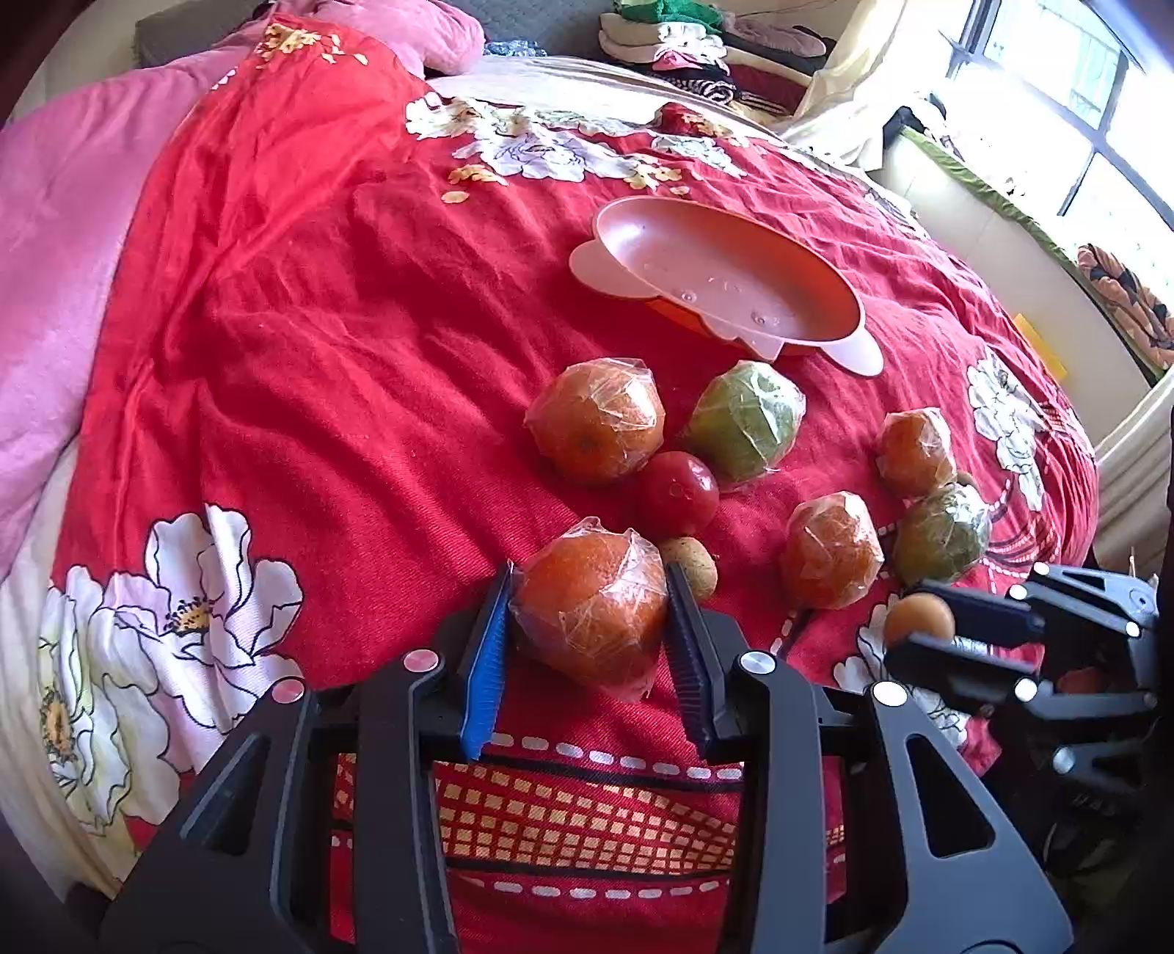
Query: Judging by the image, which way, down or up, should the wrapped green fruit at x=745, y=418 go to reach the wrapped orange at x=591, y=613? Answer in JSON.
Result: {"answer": "down"}
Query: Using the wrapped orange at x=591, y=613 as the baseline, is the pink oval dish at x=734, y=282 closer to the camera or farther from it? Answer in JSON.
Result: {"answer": "farther"}
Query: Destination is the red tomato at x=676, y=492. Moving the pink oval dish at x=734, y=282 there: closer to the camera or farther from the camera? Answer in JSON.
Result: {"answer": "closer"}
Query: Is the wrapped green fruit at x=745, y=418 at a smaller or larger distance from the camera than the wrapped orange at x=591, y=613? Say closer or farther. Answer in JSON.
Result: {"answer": "farther"}
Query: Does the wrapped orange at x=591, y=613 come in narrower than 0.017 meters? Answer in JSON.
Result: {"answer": false}
